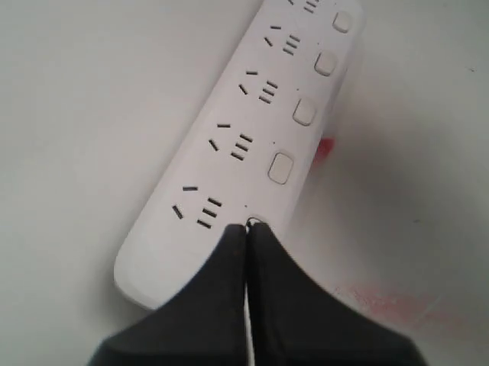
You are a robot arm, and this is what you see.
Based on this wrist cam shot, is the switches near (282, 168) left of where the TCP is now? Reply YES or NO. NO.
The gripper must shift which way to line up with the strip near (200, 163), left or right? For the strip near (200, 163), it's left.
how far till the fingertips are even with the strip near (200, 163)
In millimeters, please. About 101 millimeters along the axis.
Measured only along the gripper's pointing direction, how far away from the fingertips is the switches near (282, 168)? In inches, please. Close to 4.4 inches.
